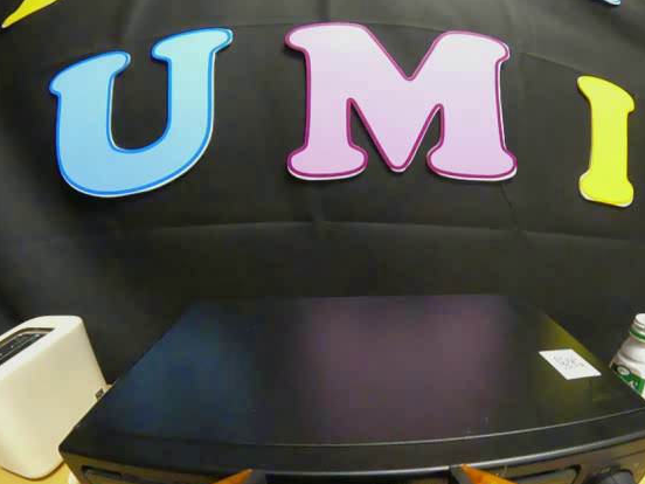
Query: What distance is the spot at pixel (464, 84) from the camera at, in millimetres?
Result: Maybe 562 mm.
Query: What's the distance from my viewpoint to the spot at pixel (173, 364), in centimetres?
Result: Maybe 21.6 cm.
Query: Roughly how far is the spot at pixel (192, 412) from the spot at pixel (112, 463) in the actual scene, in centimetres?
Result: Around 5.2 cm.
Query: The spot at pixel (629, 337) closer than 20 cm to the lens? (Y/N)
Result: N.
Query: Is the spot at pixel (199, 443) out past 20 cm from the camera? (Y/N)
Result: N.
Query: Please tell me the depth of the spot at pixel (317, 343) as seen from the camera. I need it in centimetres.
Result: 23.8 cm, roughly.
